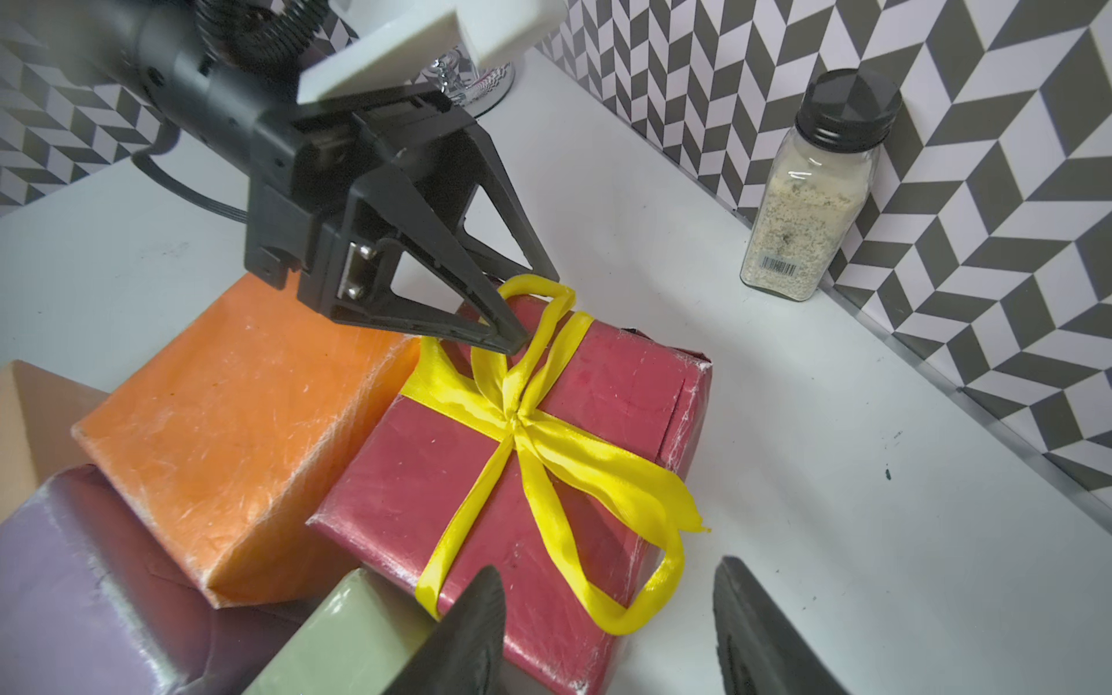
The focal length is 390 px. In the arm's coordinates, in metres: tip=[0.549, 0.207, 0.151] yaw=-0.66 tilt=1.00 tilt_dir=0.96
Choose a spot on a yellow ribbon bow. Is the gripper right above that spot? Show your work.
Yellow ribbon bow: pixel (643, 493)
Going straight down, the gripper lands at: (583, 585)
Error right in the image ~ 0.023 m
Error up in the image ~ 0.029 m
Image right, in the arm's axes = (cos(yaw), sin(yaw)) = (cos(-0.66), sin(-0.66)) = (0.790, -0.613)
Image up, in the arm's axes = (-sin(yaw), cos(yaw)) = (0.613, 0.790)
Move = error right * image right + error up * image up = 0.023 * (0.790, -0.613) + 0.029 * (0.613, 0.790) = (0.036, 0.009) m
Goal = tip + move = (0.549, 0.207) + (0.036, 0.009) = (0.585, 0.216) m
Distance to move = sqrt(0.036**2 + 0.009**2) = 0.037 m
Lined up (within 0.02 m)? 0.037 >= 0.02, so no
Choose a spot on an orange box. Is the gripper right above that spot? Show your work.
Orange box: pixel (226, 438)
Going straight down, the gripper lands at: (583, 585)
Error right in the image ~ -0.173 m
Error up in the image ~ 0.056 m
Image right, in the arm's axes = (cos(yaw), sin(yaw)) = (cos(-0.66), sin(-0.66)) = (0.790, -0.613)
Image up, in the arm's axes = (-sin(yaw), cos(yaw)) = (0.613, 0.790)
Move = error right * image right + error up * image up = -0.173 * (0.790, -0.613) + 0.056 * (0.613, 0.790) = (-0.102, 0.150) m
Goal = tip + move = (0.549, 0.207) + (-0.102, 0.150) = (0.447, 0.357) m
Distance to move = sqrt((-0.102)**2 + 0.150**2) = 0.181 m
Lined up (within 0.02 m)? 0.181 >= 0.02, so no
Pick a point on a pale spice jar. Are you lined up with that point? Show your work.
Pale spice jar: pixel (824, 165)
Going straight down, the gripper lands at: (583, 585)
Error right in the image ~ 0.137 m
Error up in the image ~ 0.196 m
Image right, in the arm's axes = (cos(yaw), sin(yaw)) = (cos(-0.66), sin(-0.66)) = (0.790, -0.613)
Image up, in the arm's axes = (-sin(yaw), cos(yaw)) = (0.613, 0.790)
Move = error right * image right + error up * image up = 0.137 * (0.790, -0.613) + 0.196 * (0.613, 0.790) = (0.228, 0.071) m
Goal = tip + move = (0.549, 0.207) + (0.228, 0.071) = (0.777, 0.278) m
Distance to move = sqrt(0.228**2 + 0.071**2) = 0.239 m
Lined up (within 0.02 m)? 0.239 >= 0.02, so no
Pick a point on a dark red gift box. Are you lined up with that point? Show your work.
Dark red gift box: pixel (631, 392)
Going straight down, the gripper lands at: (583, 585)
Error right in the image ~ 0.022 m
Error up in the image ~ 0.070 m
Image right, in the arm's axes = (cos(yaw), sin(yaw)) = (cos(-0.66), sin(-0.66)) = (0.790, -0.613)
Image up, in the arm's axes = (-sin(yaw), cos(yaw)) = (0.613, 0.790)
Move = error right * image right + error up * image up = 0.022 * (0.790, -0.613) + 0.070 * (0.613, 0.790) = (0.060, 0.042) m
Goal = tip + move = (0.549, 0.207) + (0.060, 0.042) = (0.609, 0.249) m
Distance to move = sqrt(0.060**2 + 0.042**2) = 0.073 m
Lined up (within 0.02 m)? 0.073 >= 0.02, so no
